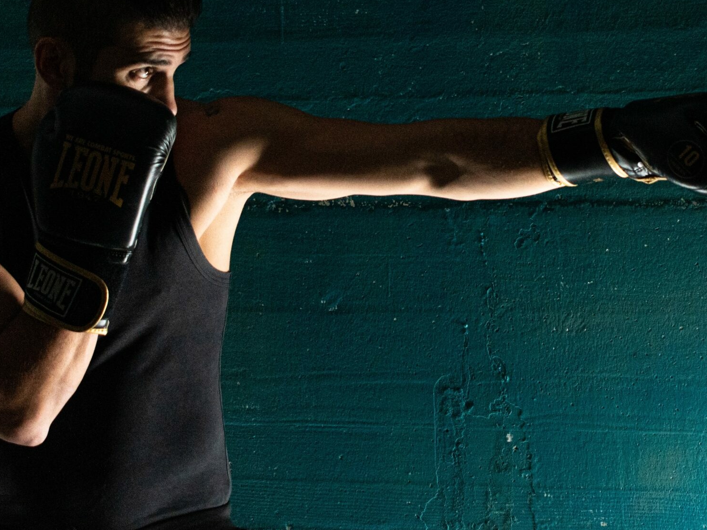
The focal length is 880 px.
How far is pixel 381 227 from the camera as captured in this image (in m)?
2.17

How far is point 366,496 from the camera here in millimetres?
2205

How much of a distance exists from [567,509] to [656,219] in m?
0.72

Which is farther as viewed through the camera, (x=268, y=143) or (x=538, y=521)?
(x=538, y=521)

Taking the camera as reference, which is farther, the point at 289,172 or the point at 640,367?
the point at 640,367

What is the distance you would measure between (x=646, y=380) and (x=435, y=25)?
0.98m

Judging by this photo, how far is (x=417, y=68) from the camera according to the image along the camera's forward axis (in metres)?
2.14

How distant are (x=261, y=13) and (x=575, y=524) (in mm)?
1464

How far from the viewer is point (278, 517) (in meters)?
2.26

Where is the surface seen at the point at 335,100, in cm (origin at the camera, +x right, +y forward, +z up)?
(-4, 218, 41)

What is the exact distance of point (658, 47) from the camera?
2.04m

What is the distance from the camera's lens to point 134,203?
4.33 ft

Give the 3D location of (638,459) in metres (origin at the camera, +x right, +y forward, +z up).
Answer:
(0.67, 2.08, -0.46)

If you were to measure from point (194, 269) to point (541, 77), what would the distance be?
100 cm

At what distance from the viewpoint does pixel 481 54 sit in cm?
211

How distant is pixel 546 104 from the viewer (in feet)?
6.86

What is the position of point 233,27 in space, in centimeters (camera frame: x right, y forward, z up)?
(-30, 221, 60)

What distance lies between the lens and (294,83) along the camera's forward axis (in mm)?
2191

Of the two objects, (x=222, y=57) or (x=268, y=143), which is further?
(x=222, y=57)

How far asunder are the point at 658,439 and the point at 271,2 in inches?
55.5

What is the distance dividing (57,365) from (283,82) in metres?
1.09
